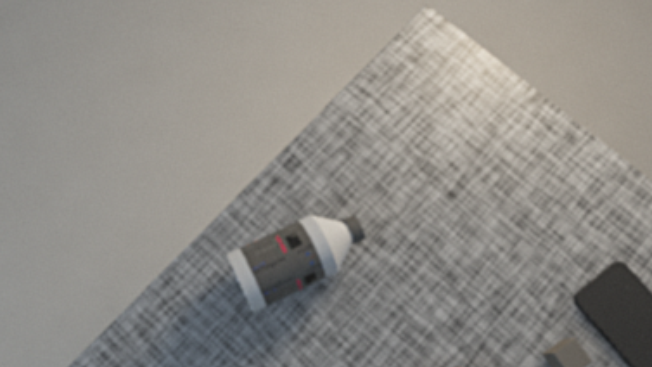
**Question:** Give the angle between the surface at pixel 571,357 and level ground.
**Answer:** approx. 1°

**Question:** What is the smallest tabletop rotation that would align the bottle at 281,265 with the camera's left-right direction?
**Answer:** approx. 27°

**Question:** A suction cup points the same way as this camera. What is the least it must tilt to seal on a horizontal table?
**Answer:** approx. 19°

